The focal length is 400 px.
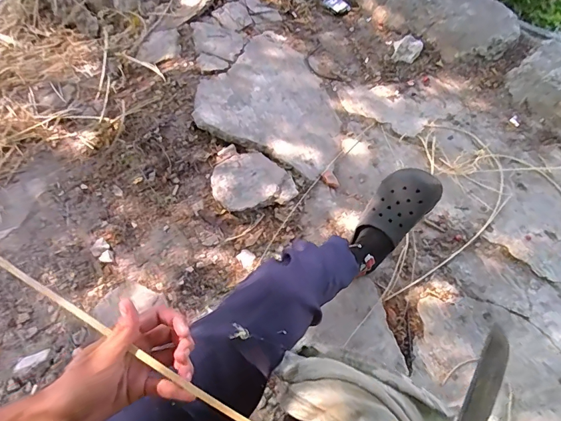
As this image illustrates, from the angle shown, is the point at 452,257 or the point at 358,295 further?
the point at 452,257

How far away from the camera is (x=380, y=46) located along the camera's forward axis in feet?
5.024

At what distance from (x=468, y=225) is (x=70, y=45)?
1505 mm

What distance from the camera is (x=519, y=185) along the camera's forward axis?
1.188m

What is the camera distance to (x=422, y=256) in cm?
104.3

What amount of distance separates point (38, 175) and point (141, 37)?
0.616 m

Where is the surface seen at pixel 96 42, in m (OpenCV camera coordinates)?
(-0.674, -0.615, 1.466)

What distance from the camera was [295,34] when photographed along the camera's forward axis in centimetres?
155.2

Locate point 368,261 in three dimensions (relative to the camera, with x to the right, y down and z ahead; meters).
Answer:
(0.183, 0.107, 0.850)

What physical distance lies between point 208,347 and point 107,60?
1.290 metres

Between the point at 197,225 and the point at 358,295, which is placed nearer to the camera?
the point at 358,295

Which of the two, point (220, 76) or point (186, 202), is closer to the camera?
point (186, 202)

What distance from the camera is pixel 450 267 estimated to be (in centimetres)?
103.0

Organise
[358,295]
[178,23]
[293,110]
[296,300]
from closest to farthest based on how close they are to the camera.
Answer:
1. [296,300]
2. [358,295]
3. [293,110]
4. [178,23]

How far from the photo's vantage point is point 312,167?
1.175 meters

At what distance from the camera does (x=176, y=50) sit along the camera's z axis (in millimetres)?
1372

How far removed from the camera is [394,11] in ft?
5.281

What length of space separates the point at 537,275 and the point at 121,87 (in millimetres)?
1352

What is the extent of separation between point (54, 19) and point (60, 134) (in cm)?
61.3

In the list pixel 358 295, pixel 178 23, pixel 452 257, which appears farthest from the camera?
pixel 178 23

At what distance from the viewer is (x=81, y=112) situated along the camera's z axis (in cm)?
129.8

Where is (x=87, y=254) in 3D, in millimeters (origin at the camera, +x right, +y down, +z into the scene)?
(-504, 115, 1035)

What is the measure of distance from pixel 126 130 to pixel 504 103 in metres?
1.227
